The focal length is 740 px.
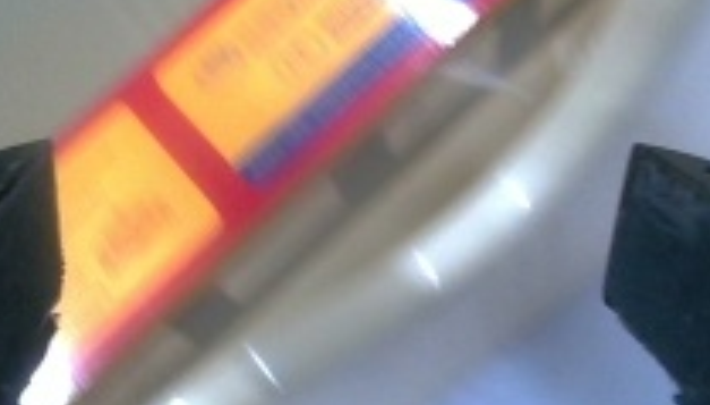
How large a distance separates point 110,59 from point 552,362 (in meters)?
0.183

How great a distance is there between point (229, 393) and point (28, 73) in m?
0.152

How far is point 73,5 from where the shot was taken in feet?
0.727

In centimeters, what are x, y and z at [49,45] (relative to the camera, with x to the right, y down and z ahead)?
(-9.8, -5.0, 22.4)

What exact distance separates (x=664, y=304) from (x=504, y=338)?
184 mm

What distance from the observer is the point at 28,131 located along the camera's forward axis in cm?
23.8

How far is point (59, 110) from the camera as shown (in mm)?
242

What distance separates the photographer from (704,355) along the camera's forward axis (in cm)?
8.5

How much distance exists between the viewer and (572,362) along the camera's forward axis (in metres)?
0.262

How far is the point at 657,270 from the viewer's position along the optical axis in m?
0.091

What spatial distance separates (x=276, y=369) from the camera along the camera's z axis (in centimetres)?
12.3

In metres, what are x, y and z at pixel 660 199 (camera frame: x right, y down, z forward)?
(0.035, -0.001, 0.090)

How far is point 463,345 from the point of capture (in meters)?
0.268

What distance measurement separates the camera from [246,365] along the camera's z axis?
0.123 metres

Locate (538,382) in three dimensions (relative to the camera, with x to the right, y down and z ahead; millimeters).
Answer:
(60, 60, 262)
